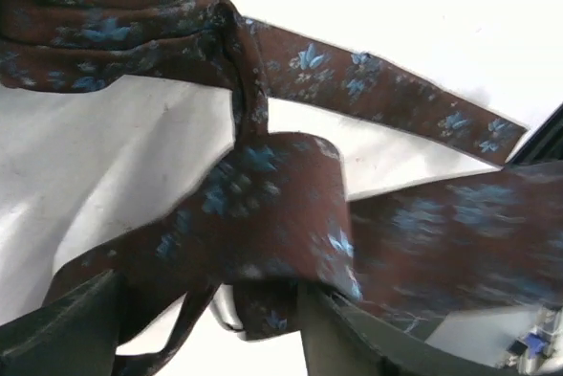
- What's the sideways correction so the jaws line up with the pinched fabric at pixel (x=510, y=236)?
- Right 0.114 m
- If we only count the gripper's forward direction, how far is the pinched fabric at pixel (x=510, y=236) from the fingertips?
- Approx. 0.017 m
